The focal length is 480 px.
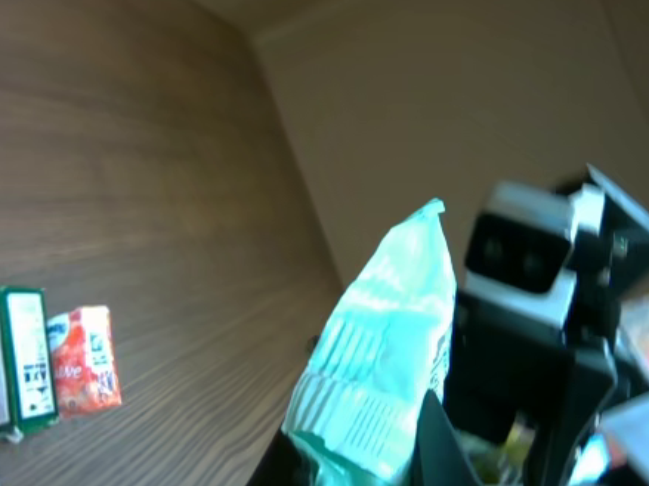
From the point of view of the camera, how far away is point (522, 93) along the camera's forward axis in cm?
88.6

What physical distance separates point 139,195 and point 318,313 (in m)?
0.415

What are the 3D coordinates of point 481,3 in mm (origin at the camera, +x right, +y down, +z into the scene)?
(297, -454, 887)

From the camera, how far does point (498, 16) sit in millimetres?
881

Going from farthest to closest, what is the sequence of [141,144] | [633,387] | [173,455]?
[141,144] → [173,455] → [633,387]

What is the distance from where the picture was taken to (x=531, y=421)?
0.761 ft

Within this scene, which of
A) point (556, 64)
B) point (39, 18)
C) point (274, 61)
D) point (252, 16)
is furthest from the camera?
point (274, 61)

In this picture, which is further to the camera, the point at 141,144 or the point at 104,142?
the point at 141,144

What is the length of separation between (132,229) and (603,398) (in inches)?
17.70

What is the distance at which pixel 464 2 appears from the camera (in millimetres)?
894

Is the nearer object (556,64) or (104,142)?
(104,142)

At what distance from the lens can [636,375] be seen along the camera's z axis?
0.977ft

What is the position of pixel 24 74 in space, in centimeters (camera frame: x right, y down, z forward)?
(-26.4, -14.9, 44.8)

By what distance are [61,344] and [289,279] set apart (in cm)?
46.5

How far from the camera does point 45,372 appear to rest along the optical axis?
33.8 centimetres

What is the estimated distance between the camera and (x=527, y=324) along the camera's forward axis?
8.59 inches

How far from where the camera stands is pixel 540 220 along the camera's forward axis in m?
0.195

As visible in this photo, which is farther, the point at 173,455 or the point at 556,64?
the point at 556,64

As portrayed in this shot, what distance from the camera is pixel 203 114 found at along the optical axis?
28.31 inches

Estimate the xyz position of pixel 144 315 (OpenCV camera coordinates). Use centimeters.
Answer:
(-17.3, 7.0, 48.0)

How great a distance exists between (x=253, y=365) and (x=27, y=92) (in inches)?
14.89

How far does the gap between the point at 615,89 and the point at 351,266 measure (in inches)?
24.09

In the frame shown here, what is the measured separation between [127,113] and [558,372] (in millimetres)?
523
